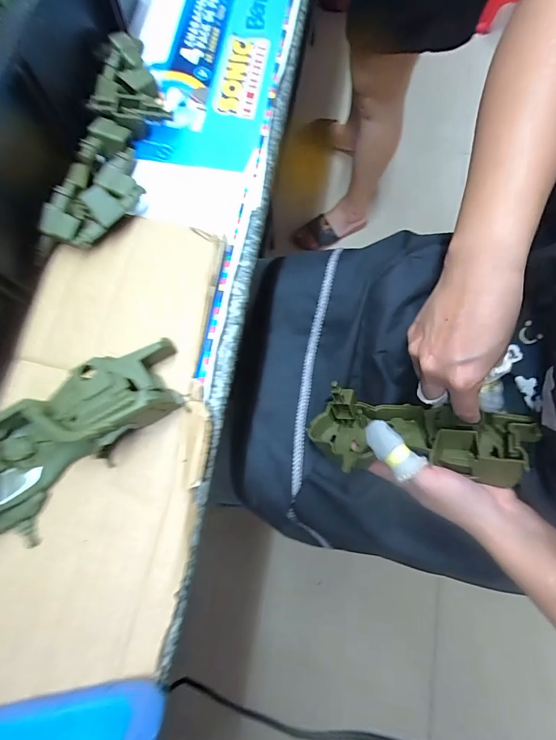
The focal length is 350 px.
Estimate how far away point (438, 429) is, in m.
0.284
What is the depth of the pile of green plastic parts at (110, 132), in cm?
27.7
